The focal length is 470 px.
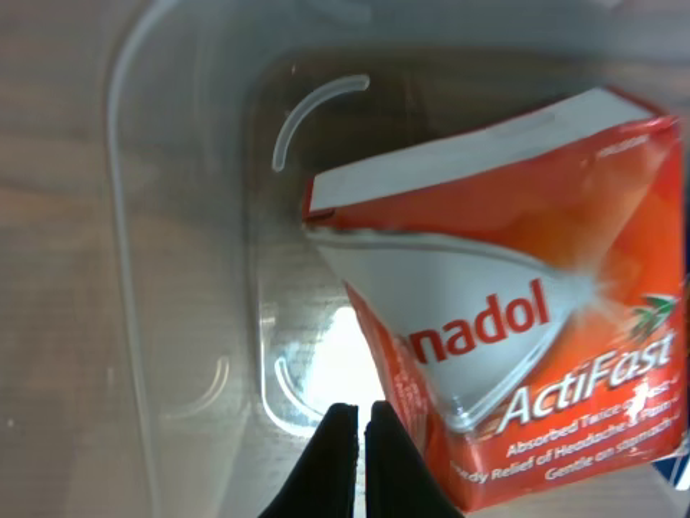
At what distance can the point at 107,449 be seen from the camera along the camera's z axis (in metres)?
0.149

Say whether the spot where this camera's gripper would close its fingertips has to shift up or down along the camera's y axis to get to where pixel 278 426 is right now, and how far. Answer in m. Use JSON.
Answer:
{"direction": "down", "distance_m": 0.019}

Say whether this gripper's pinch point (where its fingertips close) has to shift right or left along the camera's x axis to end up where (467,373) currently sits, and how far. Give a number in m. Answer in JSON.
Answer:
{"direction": "right", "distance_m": 0.022}

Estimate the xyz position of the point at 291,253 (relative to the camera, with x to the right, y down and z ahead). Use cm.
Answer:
(-1.5, -0.1, 12.8)

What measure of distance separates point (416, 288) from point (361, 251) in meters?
0.012

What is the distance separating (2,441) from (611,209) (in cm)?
18.1

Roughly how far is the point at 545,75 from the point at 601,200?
0.153ft

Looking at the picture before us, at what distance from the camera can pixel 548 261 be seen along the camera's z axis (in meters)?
0.083

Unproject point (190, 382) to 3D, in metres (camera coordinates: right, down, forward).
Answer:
(-0.047, 0.037, 0.141)

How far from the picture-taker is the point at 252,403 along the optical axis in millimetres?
144

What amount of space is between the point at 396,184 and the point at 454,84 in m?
0.043

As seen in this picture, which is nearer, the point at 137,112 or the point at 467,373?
the point at 467,373

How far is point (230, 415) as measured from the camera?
0.478 ft

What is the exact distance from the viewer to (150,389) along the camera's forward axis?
142 millimetres

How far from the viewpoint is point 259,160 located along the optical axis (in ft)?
0.390

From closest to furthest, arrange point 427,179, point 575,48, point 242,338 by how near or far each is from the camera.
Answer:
point 427,179
point 575,48
point 242,338

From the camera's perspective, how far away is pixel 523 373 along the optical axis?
88 mm

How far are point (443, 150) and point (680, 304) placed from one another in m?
0.055

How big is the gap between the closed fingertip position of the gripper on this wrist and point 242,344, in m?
0.053

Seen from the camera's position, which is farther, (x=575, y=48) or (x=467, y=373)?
(x=575, y=48)

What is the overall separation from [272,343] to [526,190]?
0.085 m

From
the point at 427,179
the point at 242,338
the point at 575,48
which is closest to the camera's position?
the point at 427,179

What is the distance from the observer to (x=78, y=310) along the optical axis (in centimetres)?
13.2

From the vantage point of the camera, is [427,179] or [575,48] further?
[575,48]

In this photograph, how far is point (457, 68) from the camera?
0.112m

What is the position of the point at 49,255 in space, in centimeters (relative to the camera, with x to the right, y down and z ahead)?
(-8.0, -0.1, 12.7)

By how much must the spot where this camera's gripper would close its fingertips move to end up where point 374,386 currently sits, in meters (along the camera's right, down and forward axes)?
(0.009, 0.005, 0.048)
